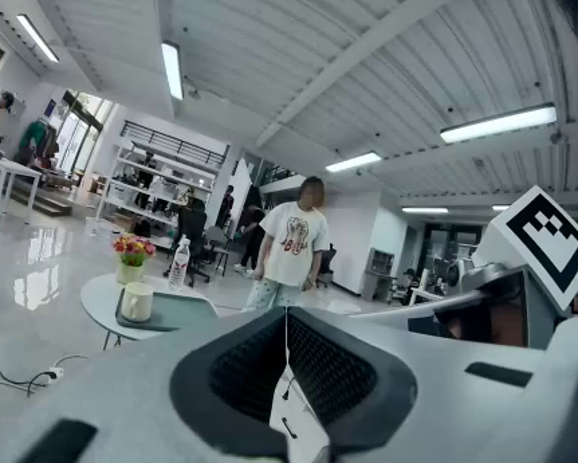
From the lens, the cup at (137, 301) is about 47 cm away.
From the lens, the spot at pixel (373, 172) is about 382 cm away.
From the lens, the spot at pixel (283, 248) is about 150 cm away.
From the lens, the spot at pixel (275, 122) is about 311 cm away.
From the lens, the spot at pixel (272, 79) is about 221 cm away.
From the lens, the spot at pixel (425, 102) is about 180 cm away.
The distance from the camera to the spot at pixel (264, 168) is 548 cm.
